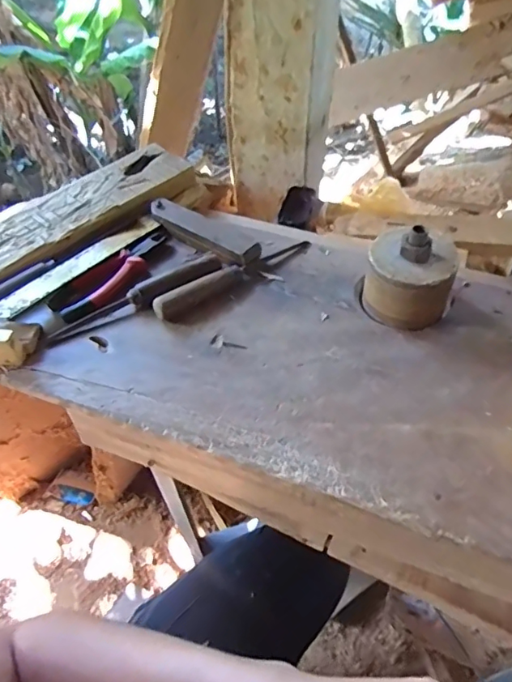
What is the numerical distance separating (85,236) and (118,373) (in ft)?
0.787

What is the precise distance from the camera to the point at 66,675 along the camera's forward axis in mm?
371

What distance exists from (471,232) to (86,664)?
725 mm

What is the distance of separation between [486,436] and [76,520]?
3.575 feet

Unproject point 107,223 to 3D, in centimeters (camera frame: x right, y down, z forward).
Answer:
(-21.5, -17.1, 73.0)

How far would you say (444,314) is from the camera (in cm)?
61.7

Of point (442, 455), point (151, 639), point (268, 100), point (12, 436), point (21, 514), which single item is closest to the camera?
point (151, 639)

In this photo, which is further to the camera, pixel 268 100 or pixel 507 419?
pixel 268 100

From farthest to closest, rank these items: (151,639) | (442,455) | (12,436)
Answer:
(12,436)
(442,455)
(151,639)

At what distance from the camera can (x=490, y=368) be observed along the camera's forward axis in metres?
0.559

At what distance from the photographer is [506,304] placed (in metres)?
0.621

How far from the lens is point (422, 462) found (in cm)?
49.1

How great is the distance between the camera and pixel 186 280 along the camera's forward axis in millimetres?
649

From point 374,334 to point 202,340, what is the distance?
0.208 meters

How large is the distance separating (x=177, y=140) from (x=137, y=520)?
911 millimetres

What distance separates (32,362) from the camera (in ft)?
1.997

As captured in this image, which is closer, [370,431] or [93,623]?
[93,623]

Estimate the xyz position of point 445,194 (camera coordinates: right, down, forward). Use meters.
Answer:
(0.777, -0.598, 2.060)

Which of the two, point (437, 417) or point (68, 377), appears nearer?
point (437, 417)

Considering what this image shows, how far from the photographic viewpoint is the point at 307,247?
0.711 meters

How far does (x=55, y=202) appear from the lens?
75.8 cm

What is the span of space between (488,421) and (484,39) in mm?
1961

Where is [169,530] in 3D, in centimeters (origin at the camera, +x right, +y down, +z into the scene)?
(-21.0, 46.0, 122.6)
